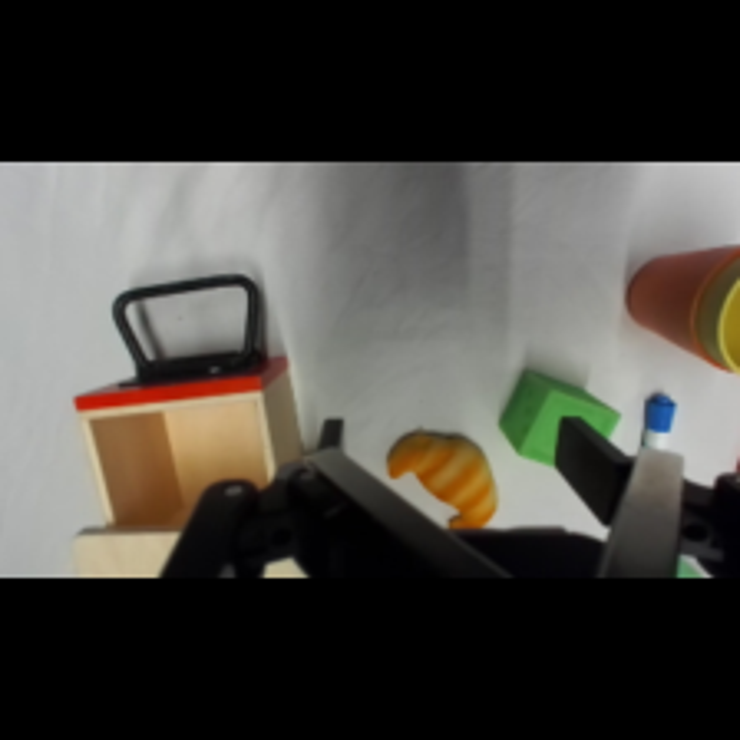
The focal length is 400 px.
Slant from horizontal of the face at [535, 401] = 88 deg
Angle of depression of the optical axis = 75 deg
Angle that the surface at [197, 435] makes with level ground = 2 deg
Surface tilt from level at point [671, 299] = 83 deg
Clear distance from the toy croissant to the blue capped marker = 5.4 inches
